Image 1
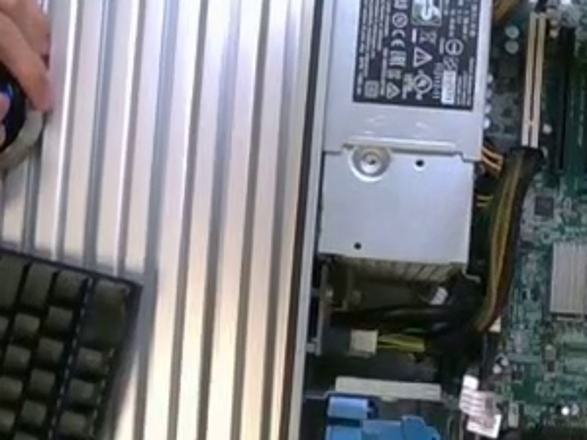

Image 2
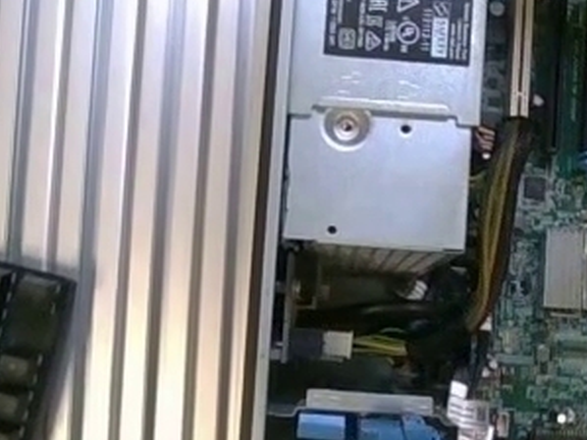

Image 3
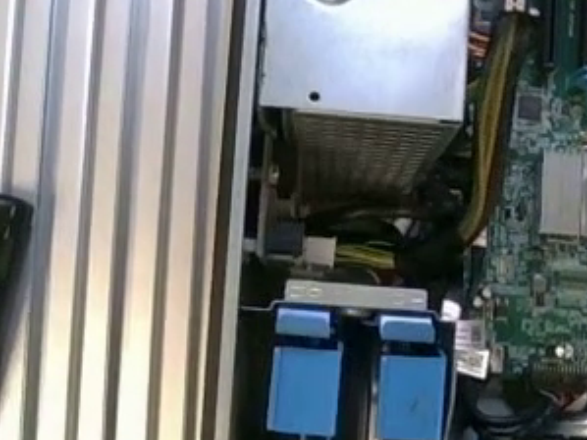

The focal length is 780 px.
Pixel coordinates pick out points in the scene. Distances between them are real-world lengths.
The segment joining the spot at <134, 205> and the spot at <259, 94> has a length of 185 mm.
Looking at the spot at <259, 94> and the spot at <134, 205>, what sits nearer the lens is the spot at <259, 94>.
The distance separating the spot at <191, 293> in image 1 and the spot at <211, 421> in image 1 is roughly 81 mm.
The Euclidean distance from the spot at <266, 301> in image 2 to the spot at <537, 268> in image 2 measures 198 mm.
